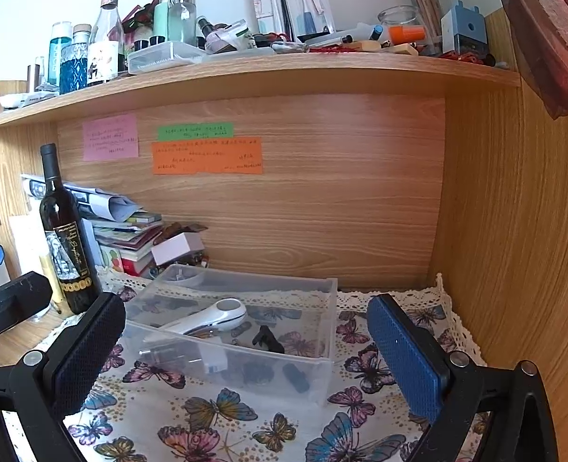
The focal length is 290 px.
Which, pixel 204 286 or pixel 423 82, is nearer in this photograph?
pixel 423 82

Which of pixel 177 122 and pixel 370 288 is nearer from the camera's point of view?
pixel 177 122

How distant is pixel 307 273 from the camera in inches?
20.99

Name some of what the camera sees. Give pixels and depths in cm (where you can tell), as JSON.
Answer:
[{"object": "dark wine bottle", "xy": [66, 238], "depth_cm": 35.3}, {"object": "butterfly cloth", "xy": [233, 431], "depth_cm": 24.0}, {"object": "clear plastic bin", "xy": [323, 330]}, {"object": "shelf", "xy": [252, 69], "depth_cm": 22.9}]

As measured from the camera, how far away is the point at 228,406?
270 millimetres

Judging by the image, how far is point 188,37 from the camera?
1.035 ft

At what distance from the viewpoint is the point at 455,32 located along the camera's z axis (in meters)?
0.240

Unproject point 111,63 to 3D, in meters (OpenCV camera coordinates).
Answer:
(-0.207, -0.208, 0.267)

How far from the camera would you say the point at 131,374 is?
0.960ft

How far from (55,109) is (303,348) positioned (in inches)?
18.38

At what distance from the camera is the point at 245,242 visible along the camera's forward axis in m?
0.525

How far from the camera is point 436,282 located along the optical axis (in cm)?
45.7

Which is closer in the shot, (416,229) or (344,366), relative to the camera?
(344,366)

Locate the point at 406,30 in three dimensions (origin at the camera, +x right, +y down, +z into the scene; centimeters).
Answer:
(13.4, -20.1, 22.7)

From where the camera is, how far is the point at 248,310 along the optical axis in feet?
1.461

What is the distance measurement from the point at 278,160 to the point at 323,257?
0.190 meters

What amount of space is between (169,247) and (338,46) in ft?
1.290

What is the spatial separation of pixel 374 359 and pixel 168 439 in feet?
0.859
